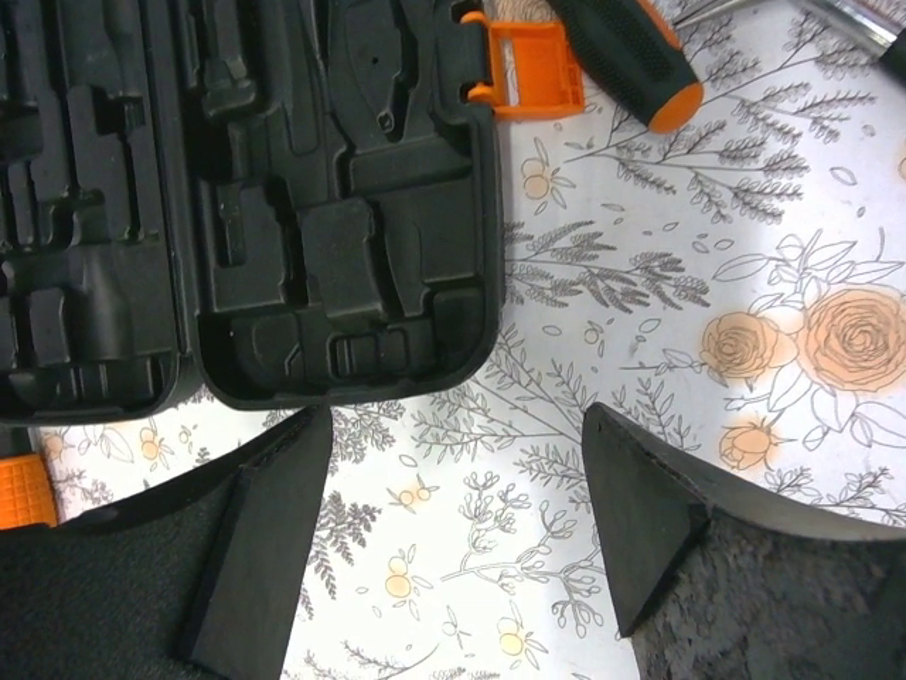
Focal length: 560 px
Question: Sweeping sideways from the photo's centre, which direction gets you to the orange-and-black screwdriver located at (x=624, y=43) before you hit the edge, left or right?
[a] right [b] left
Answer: [a] right

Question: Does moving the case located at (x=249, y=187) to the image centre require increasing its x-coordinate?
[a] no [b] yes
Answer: [b] yes

